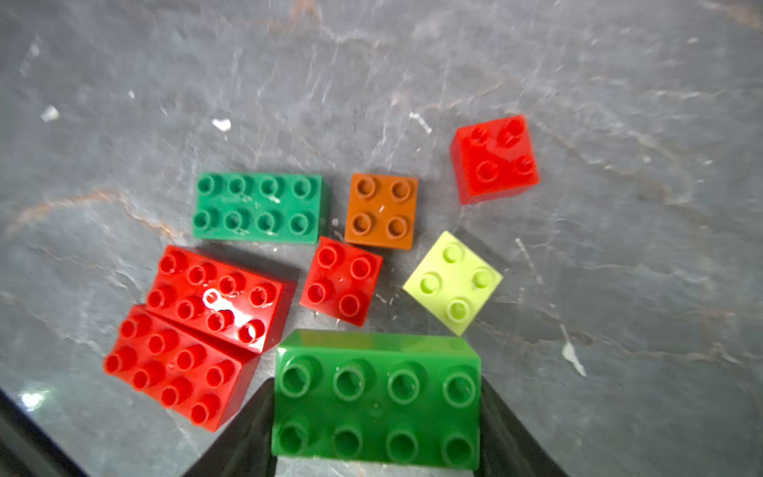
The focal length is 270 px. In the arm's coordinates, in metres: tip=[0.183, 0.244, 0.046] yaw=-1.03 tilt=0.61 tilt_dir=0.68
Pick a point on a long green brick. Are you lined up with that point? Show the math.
Long green brick: at (376, 408)
Spot straight below the gripper: (376, 390)
Error right in the picture ≈ 0.002 m
Error up in the picture ≈ 0.001 m
Picture right, in the arm's axes = (cos(yaw), sin(yaw)) = (cos(-1.03), sin(-1.03)) = (0.515, -0.857)
Picture up, in the arm's axes = (-sin(yaw), cos(yaw)) = (0.857, 0.515)
Move = error right · picture right + error up · picture up = 0.002 · (0.515, -0.857) + 0.001 · (0.857, 0.515) = (0.002, -0.001) m
New position = tip + move = (0.183, 0.244) + (0.002, -0.001) = (0.185, 0.243) m
Length of the move = √(0.002² + (-0.001)²) = 0.002 m
Lined up (within 0.02 m)? 0.002 < 0.02, so yes
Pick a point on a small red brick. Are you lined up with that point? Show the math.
Small red brick: at (342, 281)
Spot straight below the gripper: (376, 390)
Error right in the picture ≈ -0.018 m
Error up in the picture ≈ 0.036 m
Picture right, in the arm's axes = (cos(yaw), sin(yaw)) = (cos(-1.03), sin(-1.03)) = (0.515, -0.857)
Picture up, in the arm's axes = (-sin(yaw), cos(yaw)) = (0.857, 0.515)
Move = error right · picture right + error up · picture up = -0.018 · (0.515, -0.857) + 0.036 · (0.857, 0.515) = (0.022, 0.034) m
New position = tip + move = (0.183, 0.244) + (0.022, 0.034) = (0.205, 0.278) m
Length of the move = √(0.022² + 0.034²) = 0.040 m
Lined up (within 0.02 m)? 0.040 ≥ 0.02, so no
